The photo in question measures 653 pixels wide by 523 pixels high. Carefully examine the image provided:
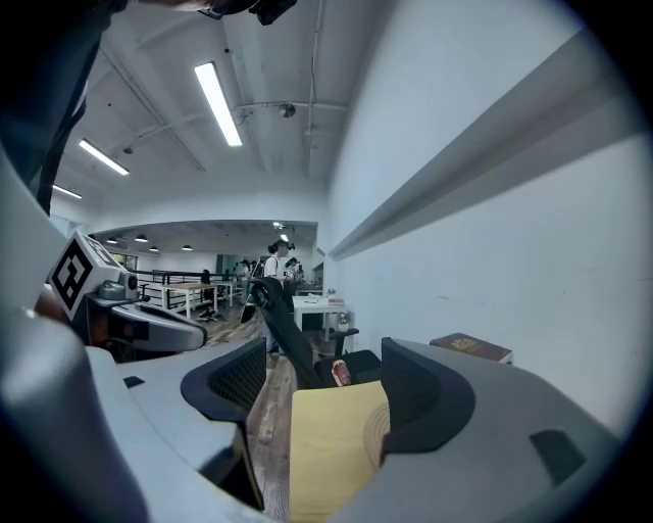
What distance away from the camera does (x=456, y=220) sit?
494 mm

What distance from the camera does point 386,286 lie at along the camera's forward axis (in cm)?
104.3

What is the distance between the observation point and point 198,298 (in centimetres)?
358.1

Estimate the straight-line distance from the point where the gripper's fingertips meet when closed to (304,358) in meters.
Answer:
0.69

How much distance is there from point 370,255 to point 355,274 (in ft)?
1.34

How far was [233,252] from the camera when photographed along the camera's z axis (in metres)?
4.00

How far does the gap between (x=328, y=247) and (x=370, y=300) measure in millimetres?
1593

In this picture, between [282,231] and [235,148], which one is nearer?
[235,148]

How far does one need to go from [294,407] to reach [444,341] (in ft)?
1.63

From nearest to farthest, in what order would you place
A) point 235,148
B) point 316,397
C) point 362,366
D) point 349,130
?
point 316,397 → point 362,366 → point 349,130 → point 235,148

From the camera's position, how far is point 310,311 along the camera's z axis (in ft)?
4.94

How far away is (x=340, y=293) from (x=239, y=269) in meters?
3.28

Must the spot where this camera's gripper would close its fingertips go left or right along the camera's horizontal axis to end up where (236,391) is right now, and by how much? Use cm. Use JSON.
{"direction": "left", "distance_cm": 3.5}

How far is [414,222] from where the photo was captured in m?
0.75

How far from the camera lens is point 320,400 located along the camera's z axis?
1.107ft

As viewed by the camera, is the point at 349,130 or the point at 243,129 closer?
the point at 349,130

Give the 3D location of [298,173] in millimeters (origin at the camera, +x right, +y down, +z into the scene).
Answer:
(-530, -1813, 2799)

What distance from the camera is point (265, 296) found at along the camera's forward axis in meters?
0.73

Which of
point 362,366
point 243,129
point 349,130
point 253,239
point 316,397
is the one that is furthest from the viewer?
point 253,239

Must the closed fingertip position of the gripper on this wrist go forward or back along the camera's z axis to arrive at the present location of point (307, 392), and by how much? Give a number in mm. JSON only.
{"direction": "forward", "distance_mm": 261}

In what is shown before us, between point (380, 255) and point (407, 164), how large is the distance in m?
0.69

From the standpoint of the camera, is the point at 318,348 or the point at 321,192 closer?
the point at 318,348

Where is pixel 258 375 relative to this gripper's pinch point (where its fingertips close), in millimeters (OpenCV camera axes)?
(-31, 11, -32)

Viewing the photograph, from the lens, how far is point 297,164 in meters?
2.69

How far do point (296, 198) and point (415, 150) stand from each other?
8.395ft

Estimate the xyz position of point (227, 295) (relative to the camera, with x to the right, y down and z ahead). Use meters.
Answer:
(-3.016, 0.946, 4.288)

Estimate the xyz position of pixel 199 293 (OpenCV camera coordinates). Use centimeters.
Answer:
(-350.5, 80.2, 362.2)
